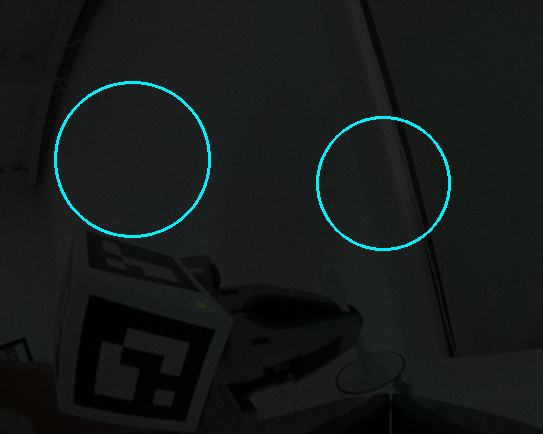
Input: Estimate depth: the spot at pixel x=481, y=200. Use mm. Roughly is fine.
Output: 340
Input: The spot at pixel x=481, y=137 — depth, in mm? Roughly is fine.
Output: 340
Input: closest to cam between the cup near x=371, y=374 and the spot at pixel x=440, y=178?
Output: cup near x=371, y=374
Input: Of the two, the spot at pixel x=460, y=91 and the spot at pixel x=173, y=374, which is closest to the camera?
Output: spot at pixel x=173, y=374
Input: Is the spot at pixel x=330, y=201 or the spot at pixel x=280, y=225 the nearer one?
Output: spot at pixel x=330, y=201
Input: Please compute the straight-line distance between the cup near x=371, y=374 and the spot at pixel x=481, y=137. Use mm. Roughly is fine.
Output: 397
